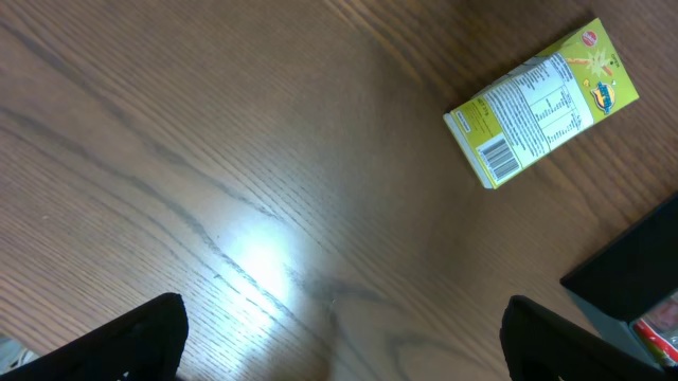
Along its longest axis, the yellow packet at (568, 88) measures 15 centimeters.
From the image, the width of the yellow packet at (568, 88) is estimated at 8 centimeters.
